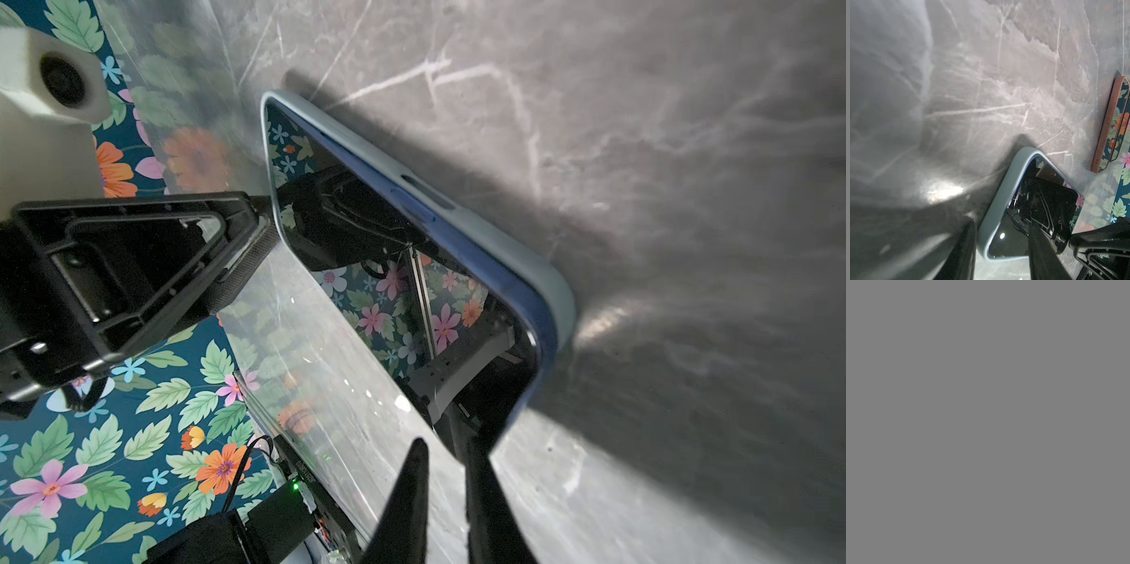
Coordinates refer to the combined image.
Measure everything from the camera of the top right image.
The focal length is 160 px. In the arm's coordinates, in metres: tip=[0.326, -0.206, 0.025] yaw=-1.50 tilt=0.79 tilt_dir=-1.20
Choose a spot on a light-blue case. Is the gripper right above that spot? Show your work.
Light-blue case: at (1001, 193)
Going straight down, the gripper lands at: (1001, 231)
Error right in the image ≈ 0.007 m
Error up in the image ≈ 0.017 m
Image right, in the arm's axes = (cos(yaw), sin(yaw)) = (cos(-1.50), sin(-1.50)) = (0.071, -0.997)
Image up, in the arm's axes = (-sin(yaw), cos(yaw)) = (0.997, 0.071)
Move = error right × image right + error up × image up = 0.007 × (0.071, -0.997) + 0.017 × (0.997, 0.071) = (0.017, -0.006) m
Goal = tip + move = (0.326, -0.206) + (0.017, -0.006) = (0.343, -0.212) m
Distance to move = √(0.017² + (-0.006)²) = 0.018 m
Lined up (within 0.02 m)? 0.018 < 0.02, so yes
